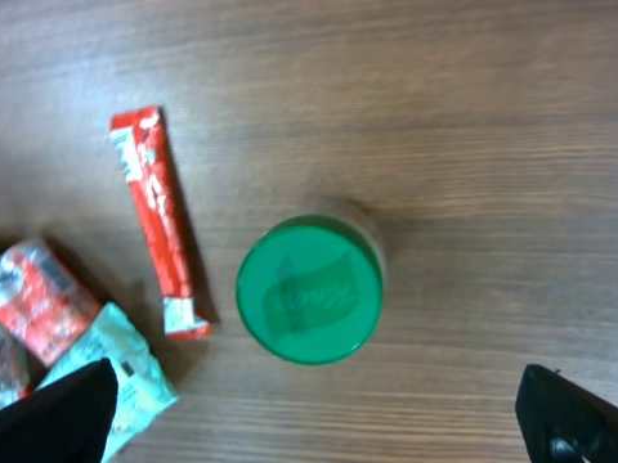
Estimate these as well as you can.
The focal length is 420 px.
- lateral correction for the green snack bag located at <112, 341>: left
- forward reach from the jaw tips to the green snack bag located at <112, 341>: 5.9 inches
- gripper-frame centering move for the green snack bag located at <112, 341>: left 5.4 inches, then down 4.4 inches
